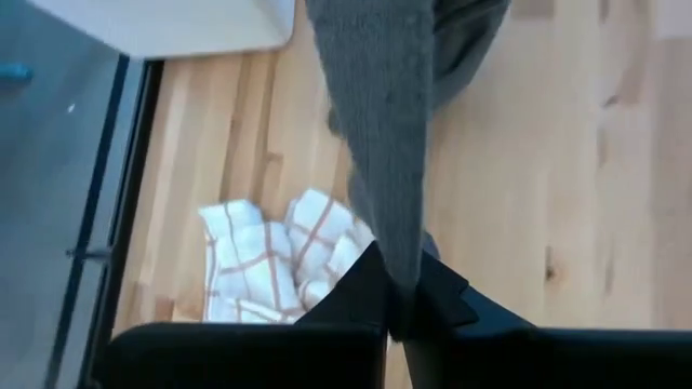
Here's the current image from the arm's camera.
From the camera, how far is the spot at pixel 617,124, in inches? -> Depth: 13.8 inches.
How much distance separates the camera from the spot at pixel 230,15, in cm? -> Around 40.7 centimetres.
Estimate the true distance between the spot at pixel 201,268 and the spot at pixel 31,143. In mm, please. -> That's roughly 2094 millimetres.
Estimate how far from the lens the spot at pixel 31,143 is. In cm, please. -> Looks like 186.0 centimetres.
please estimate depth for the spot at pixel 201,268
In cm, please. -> Around 46.2 centimetres.
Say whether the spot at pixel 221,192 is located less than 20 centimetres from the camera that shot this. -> No
